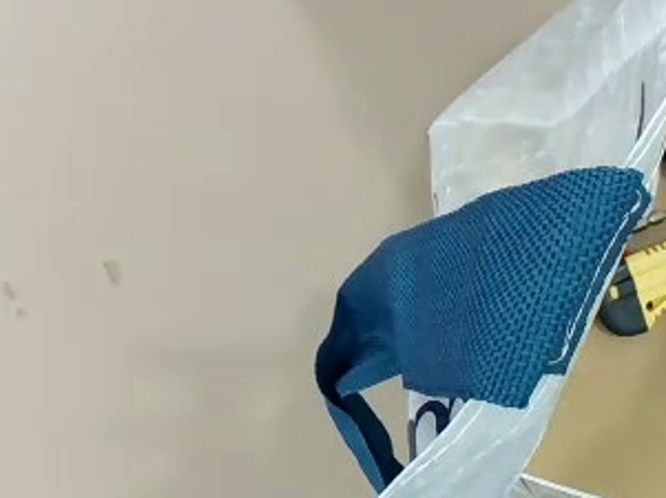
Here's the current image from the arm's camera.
Input: Distance of point <406, 69> from the lens in meters?
Output: 0.404m
Input: Distance of point <417, 87> from the lens in meters?
Output: 0.402m
Input: Distance of point <397, 169> from the lens in meters?
Output: 0.397m
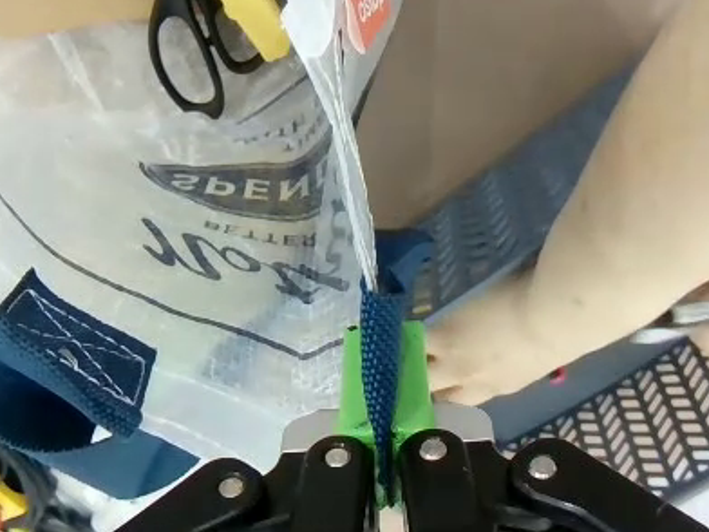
Input: Distance of point <24, 78> from the lens in meters?
Output: 0.377m
Input: Distance of point <283, 485> from the lens in meters?
Output: 0.108m
Input: Distance of point <633, 67> from the lens in meters?
Output: 0.365m
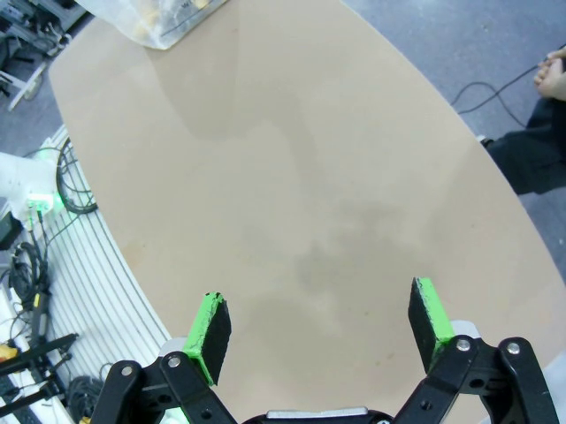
Input: Distance of point <112, 13> from the lens in meters?
Output: 0.441m
Input: Distance of point <545, 312> from the lens in meters?
Output: 0.409m
Input: Distance of point <190, 174> from the lens in meters?
Output: 0.522m
